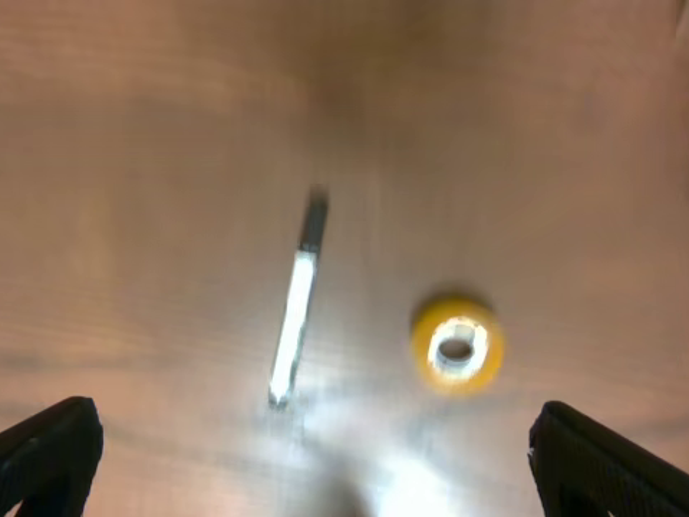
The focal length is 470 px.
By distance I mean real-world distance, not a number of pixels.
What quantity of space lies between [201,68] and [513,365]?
0.294 m

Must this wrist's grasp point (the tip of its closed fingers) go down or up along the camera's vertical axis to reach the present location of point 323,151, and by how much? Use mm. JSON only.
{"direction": "up", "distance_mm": 107}

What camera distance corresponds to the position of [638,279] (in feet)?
1.040

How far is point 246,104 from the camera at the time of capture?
316 mm

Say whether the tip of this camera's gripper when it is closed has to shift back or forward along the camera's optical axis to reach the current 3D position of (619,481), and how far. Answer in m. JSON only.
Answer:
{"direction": "back", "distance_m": 0.021}

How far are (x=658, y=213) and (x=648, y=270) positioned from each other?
0.124 feet

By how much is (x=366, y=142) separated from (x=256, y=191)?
8.2cm

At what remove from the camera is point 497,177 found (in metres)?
0.316

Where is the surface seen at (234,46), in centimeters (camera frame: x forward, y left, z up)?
(31.4, 7.6, 14.5)

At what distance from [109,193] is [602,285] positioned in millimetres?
342

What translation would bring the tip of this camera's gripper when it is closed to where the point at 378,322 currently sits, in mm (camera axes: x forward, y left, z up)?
(226, -30, -10)

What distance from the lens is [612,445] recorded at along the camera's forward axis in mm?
78

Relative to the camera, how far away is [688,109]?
1.024 ft

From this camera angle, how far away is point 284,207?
0.319 m

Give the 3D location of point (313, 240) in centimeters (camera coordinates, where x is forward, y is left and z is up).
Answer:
(32.0, 2.2, 1.2)

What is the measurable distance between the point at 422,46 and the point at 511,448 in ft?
0.910

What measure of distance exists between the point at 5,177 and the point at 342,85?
25.2cm

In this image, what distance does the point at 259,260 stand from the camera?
32.1 cm

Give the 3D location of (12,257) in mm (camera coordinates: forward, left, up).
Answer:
(323, 244, 1)

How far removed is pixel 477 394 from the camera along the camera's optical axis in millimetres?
322

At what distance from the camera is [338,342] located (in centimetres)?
32.2

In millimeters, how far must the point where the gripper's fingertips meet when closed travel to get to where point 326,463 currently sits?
256
